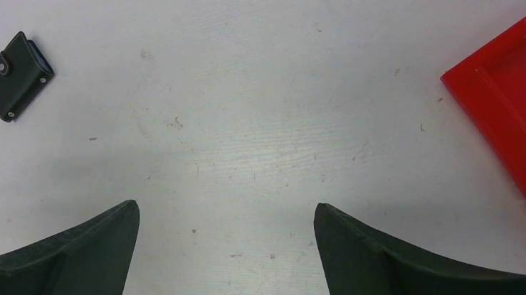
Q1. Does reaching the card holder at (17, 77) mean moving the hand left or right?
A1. Left

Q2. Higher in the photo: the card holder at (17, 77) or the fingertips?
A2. The card holder at (17, 77)

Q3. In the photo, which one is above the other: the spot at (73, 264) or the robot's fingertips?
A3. The robot's fingertips

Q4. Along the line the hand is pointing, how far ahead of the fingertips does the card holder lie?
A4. 0.29 meters

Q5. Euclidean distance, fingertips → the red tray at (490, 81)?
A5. 0.23 meters

